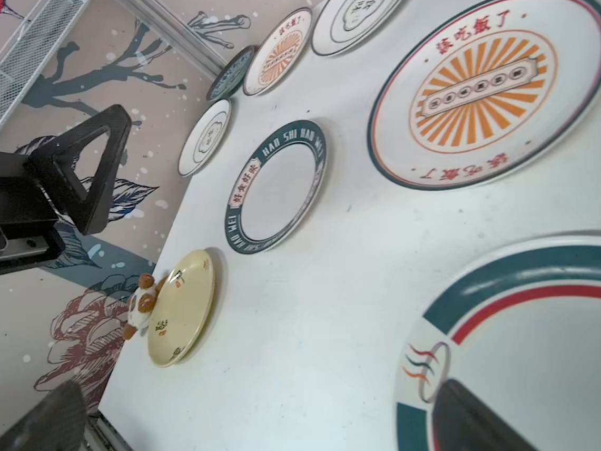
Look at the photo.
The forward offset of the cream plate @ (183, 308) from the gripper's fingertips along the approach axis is 32 cm.
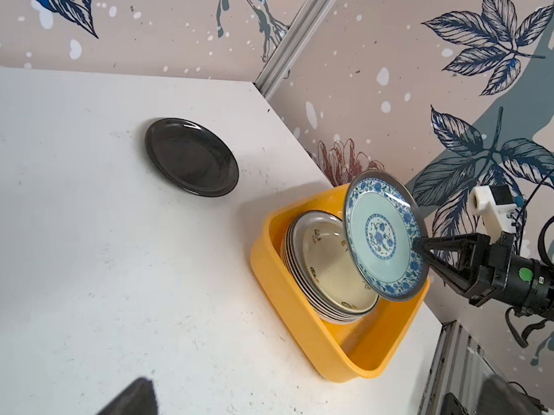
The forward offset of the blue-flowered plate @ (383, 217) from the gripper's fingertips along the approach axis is 31 cm.
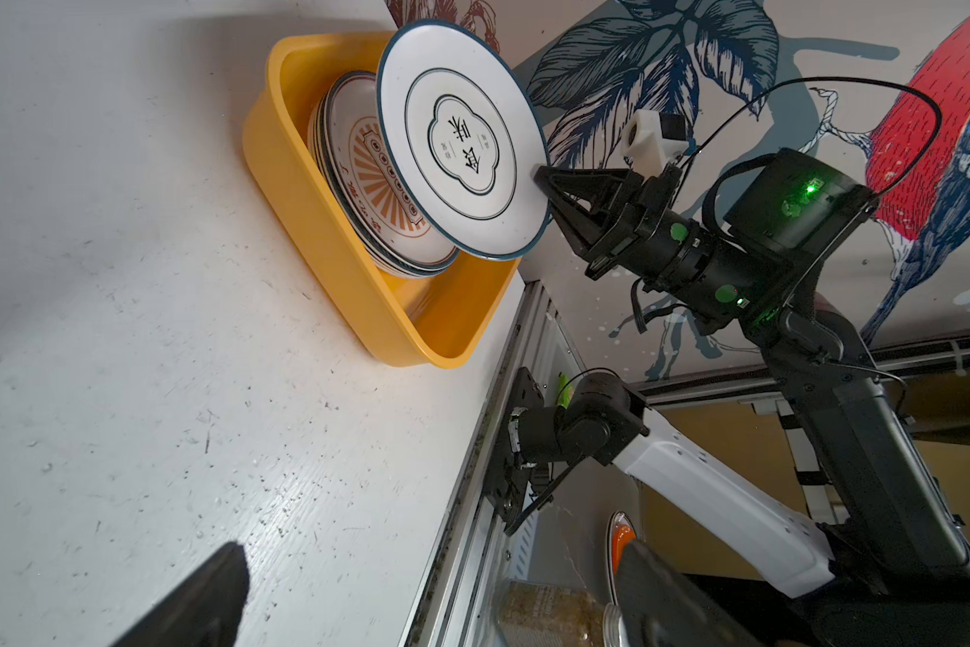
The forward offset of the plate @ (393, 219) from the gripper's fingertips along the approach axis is 30 cm.
